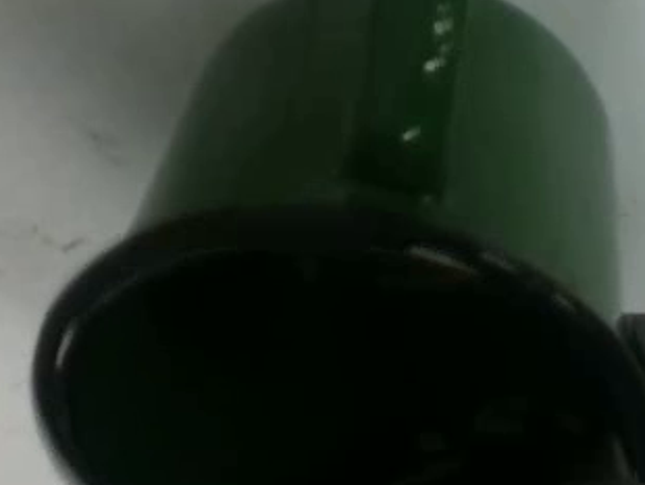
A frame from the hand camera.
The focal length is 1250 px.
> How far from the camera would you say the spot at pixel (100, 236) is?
0.274m.
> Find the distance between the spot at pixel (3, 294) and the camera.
0.286m.
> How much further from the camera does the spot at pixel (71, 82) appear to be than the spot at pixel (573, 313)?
0.109m.
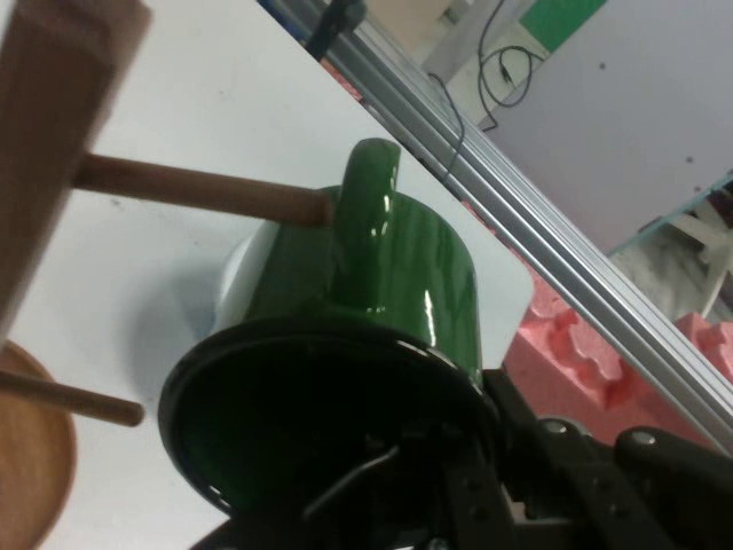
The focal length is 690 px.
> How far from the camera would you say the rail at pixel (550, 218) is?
0.928m.
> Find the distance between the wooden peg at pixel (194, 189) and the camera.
0.169m.
